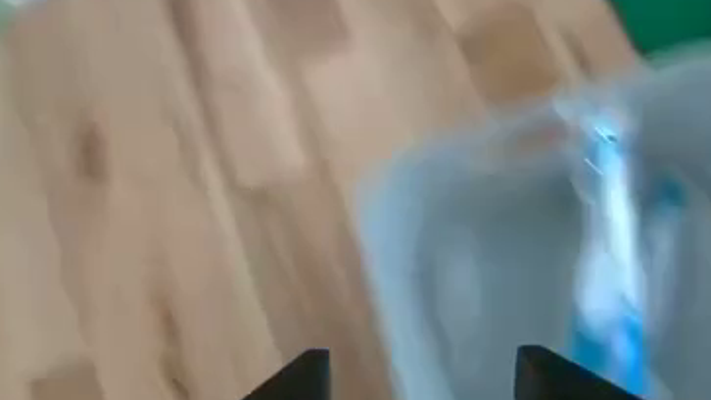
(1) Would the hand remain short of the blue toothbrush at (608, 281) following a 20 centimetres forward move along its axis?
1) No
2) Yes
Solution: 1) No
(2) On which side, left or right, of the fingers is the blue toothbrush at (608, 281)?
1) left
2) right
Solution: 2) right
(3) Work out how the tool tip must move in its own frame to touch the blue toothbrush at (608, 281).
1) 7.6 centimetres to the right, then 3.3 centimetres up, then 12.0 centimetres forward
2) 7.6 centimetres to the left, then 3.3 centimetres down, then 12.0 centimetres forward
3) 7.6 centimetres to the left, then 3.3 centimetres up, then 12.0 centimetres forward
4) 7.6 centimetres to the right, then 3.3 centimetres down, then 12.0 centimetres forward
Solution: 4) 7.6 centimetres to the right, then 3.3 centimetres down, then 12.0 centimetres forward
